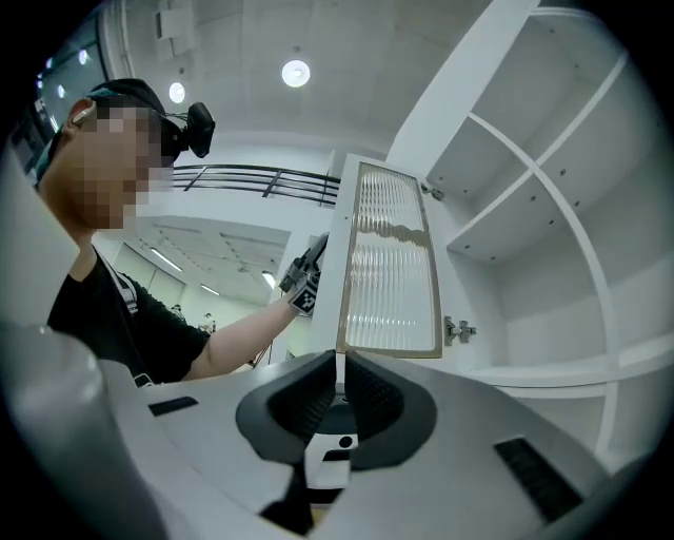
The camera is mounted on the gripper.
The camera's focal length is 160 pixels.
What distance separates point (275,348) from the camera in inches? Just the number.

51.3

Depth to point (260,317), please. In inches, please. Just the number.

13.5

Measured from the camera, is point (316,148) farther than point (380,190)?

yes

